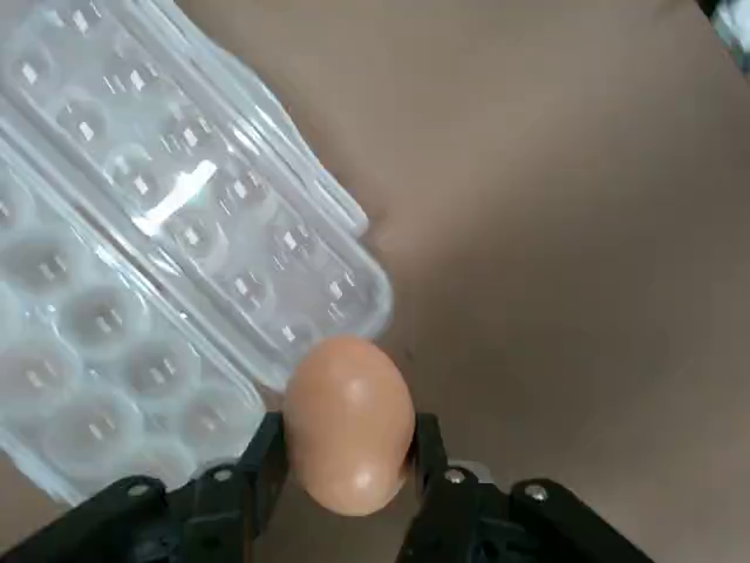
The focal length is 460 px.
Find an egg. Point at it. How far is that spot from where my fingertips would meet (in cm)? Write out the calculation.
Where the fingertips would meet: pixel (352, 435), depth: about 15.6 cm
Egg: pixel (347, 401), depth: about 13.6 cm
Forward = object depth - fingertip depth = 13.6 - 15.6 = -2.0 cm
Right of the fingertips: about -0.1 cm
Down from the fingertips: about -1.7 cm
Total distance = sqrt(forward^2 + right^2 + down^2) = sqrt((-2.0)^2 + (-0.1)^2 + (-1.7)^2) = 2.6 cm
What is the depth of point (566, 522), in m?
0.09
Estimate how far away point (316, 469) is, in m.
0.14
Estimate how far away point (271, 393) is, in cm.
31.3
